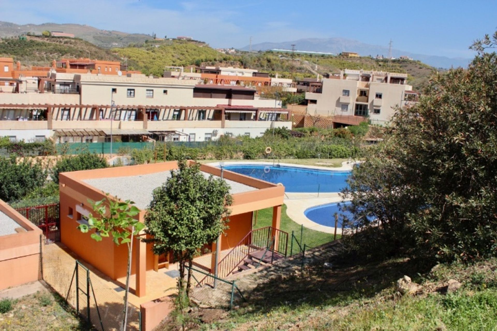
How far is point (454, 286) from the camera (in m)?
8.930
